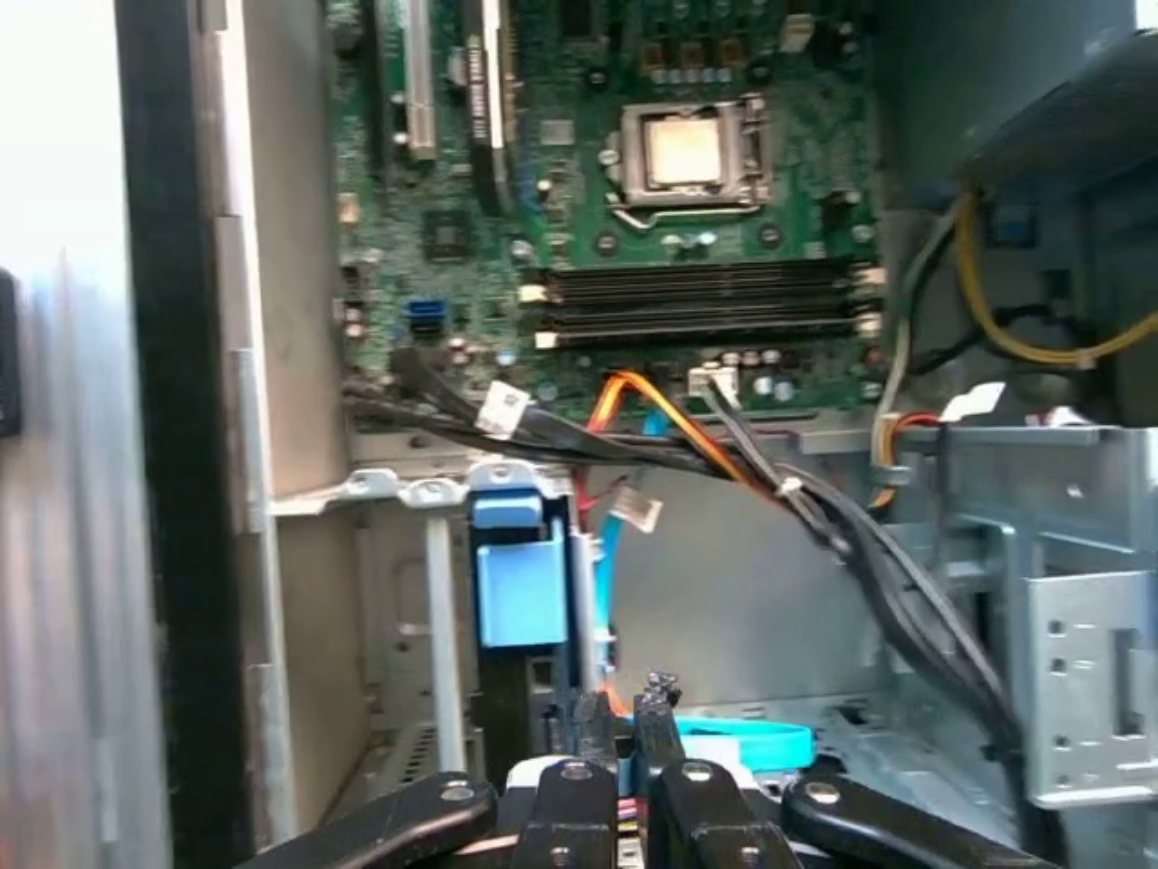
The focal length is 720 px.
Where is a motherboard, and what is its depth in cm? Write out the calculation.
Location: (592, 189)
Edge pixels: (339, 210), (874, 210)
Apparent size = 874 - 339 = 535 px
Actual size ≈ 24.3 cm
Depth = focal length × actual size / apparent size = 720 × 24.3 / 535 = 32.7 cm
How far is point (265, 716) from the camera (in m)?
0.171
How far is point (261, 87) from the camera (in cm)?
24.2
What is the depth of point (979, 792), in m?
0.269
